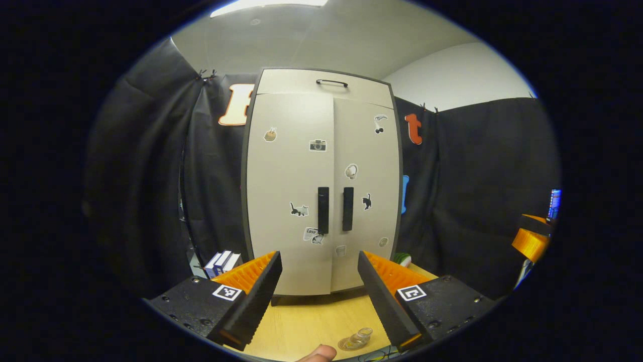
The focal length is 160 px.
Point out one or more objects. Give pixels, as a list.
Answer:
- round clear coaster (350, 344)

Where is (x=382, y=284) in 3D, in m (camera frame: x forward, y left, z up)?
(0.083, -0.042, -0.077)

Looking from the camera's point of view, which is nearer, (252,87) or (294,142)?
(294,142)

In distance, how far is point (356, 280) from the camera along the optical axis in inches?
18.88

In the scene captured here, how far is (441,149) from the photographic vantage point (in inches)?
34.99

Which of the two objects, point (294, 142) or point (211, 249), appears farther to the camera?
point (211, 249)

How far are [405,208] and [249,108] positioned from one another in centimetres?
99.5

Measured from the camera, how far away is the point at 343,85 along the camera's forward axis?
1.539 ft

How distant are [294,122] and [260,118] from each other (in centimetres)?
10.0

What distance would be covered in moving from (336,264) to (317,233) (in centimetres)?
15.1

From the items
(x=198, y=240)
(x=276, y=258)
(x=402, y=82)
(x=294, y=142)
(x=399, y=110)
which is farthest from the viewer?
(x=402, y=82)

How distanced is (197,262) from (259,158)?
31.58 inches

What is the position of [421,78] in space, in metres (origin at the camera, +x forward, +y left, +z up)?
(1.330, -1.302, 1.544)

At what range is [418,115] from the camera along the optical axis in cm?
88.7

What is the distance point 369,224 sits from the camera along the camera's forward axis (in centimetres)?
47.3

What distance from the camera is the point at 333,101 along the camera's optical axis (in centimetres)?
44.5

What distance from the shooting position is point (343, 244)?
0.46 metres

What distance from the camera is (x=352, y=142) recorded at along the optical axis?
18.13 inches
